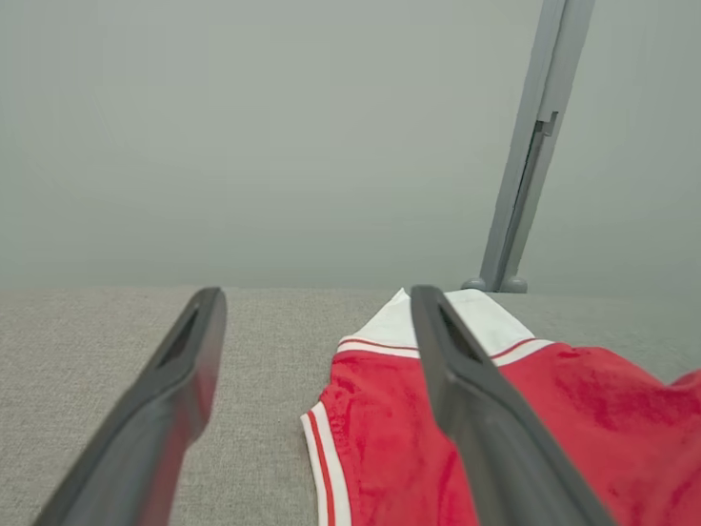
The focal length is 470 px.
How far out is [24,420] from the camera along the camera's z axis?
25.5cm

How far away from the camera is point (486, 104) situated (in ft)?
2.14

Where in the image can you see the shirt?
(578, 447)

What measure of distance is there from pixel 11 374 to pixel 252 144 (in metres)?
0.43

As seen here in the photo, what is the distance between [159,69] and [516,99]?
18.99 inches

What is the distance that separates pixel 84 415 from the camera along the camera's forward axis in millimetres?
260

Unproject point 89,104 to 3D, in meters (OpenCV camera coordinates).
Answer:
(-0.341, -0.208, 0.594)

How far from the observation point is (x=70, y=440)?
24.3 cm

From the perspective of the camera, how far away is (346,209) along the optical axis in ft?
2.27

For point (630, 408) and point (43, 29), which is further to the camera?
point (43, 29)

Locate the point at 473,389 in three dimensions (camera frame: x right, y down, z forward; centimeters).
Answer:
(2.1, 2.1, 7.7)

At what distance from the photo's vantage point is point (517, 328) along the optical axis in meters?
0.34

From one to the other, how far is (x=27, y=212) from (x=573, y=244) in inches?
32.89

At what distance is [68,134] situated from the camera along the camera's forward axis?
0.61 m

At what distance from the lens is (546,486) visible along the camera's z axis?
0.199 feet

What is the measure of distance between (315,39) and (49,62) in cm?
34.1

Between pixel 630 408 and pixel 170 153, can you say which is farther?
pixel 170 153
